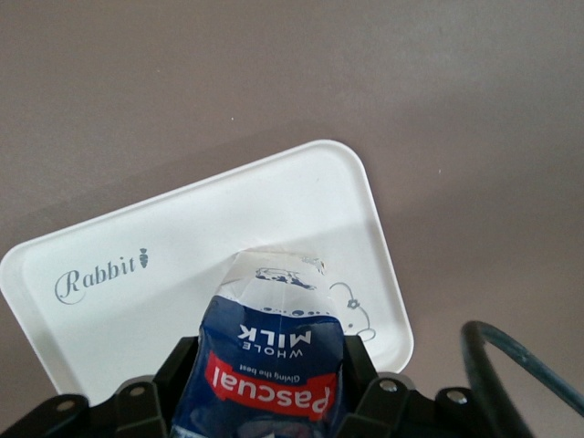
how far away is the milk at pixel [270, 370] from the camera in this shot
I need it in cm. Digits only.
11.7
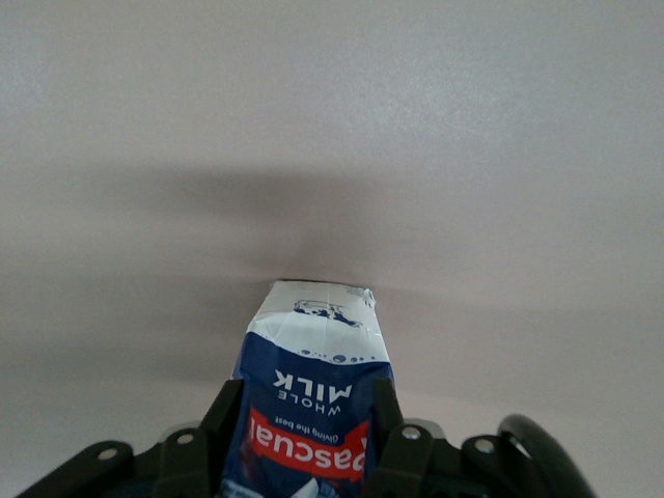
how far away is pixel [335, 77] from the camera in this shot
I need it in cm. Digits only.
25.2
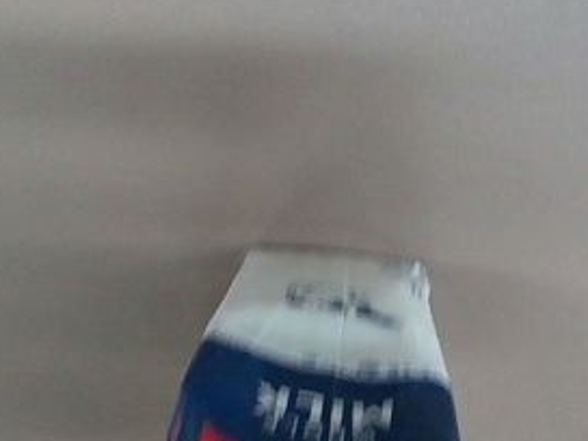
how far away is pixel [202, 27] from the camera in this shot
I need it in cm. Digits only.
31.2
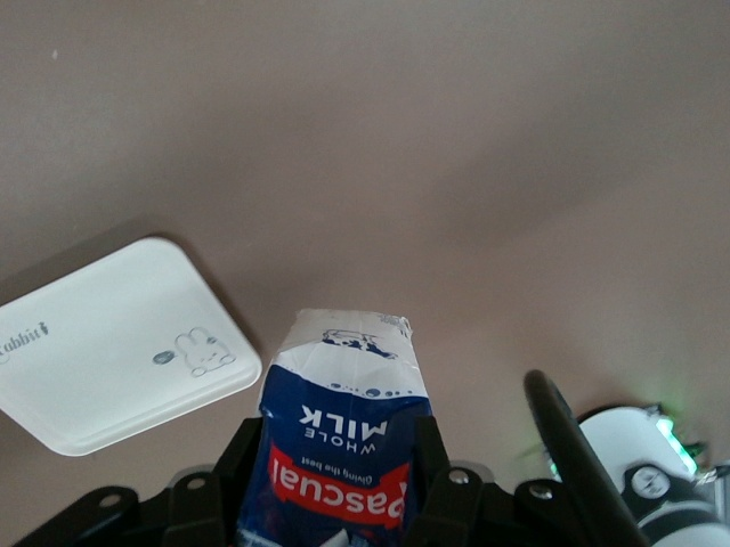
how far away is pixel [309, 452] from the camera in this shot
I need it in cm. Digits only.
12.5
